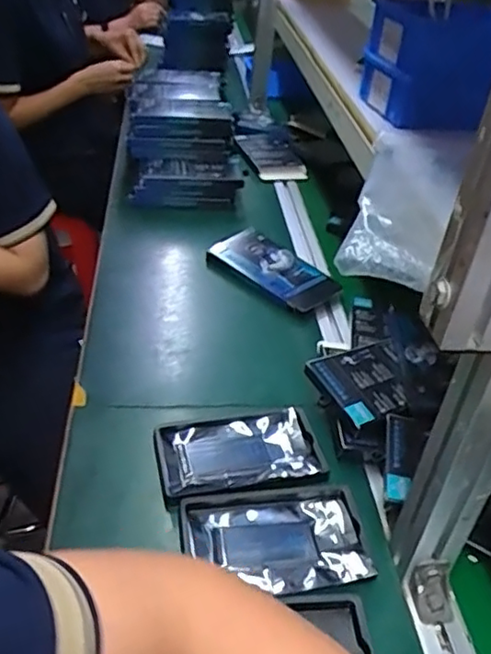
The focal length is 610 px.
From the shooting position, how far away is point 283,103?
1433 millimetres

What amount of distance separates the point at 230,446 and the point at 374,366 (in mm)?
177

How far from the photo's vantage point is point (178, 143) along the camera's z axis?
1.007 m

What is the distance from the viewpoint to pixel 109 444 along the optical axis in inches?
24.21

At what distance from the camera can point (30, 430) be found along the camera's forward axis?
3.358 feet

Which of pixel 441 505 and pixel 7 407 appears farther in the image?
pixel 7 407

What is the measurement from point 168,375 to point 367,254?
0.311 metres

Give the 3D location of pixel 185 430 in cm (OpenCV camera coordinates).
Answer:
(-6.1, 10.4, 61.6)

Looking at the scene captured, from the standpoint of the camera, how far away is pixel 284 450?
2.020ft

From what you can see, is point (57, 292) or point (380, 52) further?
point (57, 292)

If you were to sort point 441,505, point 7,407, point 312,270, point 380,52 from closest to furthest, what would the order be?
point 441,505 → point 380,52 → point 312,270 → point 7,407

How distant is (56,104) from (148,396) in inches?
34.30

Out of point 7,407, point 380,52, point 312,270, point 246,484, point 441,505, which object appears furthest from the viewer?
point 7,407

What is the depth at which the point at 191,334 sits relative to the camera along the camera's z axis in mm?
761

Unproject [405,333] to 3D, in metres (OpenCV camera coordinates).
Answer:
(0.178, 0.008, 0.681)

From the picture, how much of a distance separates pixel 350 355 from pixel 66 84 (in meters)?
0.882

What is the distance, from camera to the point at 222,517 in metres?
0.548

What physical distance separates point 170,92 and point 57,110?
1.191 feet

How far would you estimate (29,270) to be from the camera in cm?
85.0

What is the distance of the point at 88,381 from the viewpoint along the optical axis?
0.673 meters

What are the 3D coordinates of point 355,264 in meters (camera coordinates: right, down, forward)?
(0.083, -0.047, 0.464)

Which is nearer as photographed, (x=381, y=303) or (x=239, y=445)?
(x=239, y=445)

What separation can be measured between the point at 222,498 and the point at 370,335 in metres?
0.289
